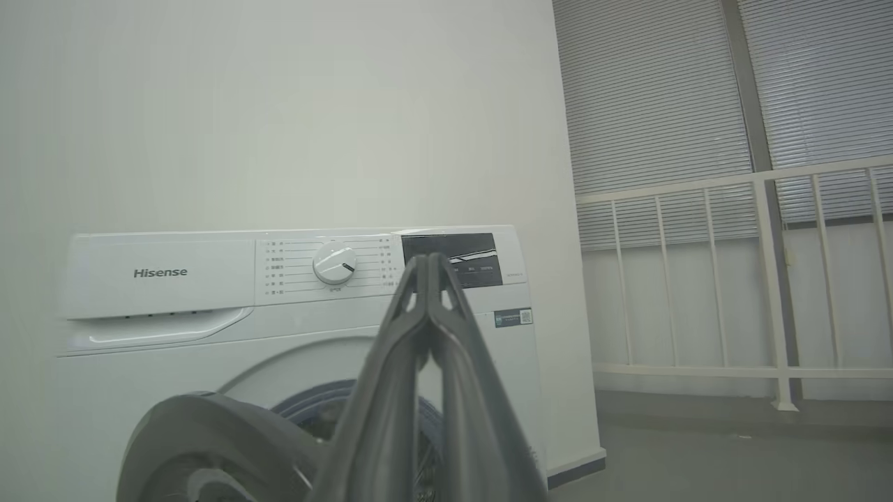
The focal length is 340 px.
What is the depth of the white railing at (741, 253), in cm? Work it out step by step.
Actual size ≈ 98.8 cm
Edges: (734, 175), (754, 377)
Size in pixels = √((754 - 734)² + (377 - 175)²) = 203 px
Depth = focal length × actual size / size in pixels = 340 × 98.8 / 203 = 165.5 cm
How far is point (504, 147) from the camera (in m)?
1.22
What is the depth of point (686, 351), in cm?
174.3
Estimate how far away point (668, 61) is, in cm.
179.3
